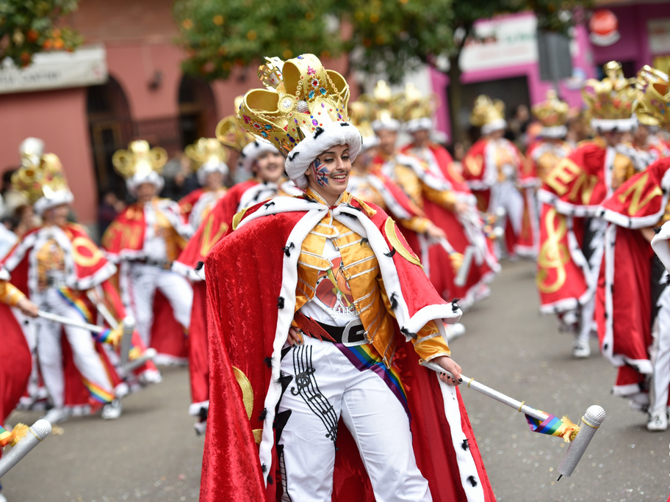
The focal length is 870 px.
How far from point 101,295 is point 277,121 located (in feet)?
15.3

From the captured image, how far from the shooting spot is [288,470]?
363cm

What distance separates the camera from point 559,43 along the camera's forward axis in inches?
586

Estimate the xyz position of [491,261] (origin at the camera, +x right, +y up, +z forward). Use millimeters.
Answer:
(1730, -118, 9629)

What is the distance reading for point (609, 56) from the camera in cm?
2630

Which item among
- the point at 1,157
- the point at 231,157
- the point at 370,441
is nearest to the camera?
the point at 370,441

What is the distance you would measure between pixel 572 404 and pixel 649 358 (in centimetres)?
89

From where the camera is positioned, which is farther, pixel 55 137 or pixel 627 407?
pixel 55 137

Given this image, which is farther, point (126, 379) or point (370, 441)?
point (126, 379)

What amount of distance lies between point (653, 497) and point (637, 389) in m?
1.18

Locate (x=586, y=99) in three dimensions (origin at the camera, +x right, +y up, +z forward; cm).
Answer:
(205, 124, 711)

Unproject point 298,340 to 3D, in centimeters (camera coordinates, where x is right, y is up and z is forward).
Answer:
(-16, -39, 372)

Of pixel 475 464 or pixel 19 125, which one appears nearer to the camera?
pixel 475 464

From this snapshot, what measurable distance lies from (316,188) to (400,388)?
3.08 feet

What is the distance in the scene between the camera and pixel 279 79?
148 inches

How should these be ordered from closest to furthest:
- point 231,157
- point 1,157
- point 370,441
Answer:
point 370,441
point 1,157
point 231,157

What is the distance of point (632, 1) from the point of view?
82.5 feet

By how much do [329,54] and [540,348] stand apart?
22.9ft

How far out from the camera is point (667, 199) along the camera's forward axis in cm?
502

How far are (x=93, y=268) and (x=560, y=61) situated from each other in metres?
10.1

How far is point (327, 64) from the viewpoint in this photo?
17.0 m

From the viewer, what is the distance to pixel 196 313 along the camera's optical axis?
18.9 feet

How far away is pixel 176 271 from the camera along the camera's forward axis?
5.89 meters
